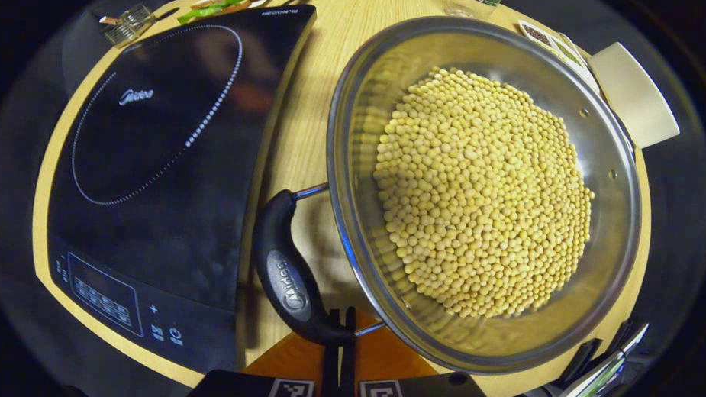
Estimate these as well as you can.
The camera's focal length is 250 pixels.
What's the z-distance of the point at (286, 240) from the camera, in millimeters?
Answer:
approximately 103 mm
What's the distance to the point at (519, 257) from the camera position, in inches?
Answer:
approximately 5.9 in
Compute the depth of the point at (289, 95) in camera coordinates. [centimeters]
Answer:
approximately 17.2 cm
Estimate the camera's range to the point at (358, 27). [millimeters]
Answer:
approximately 188 mm
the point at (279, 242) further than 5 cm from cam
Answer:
yes
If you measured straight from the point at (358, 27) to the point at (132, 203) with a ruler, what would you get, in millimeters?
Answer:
approximately 265 mm
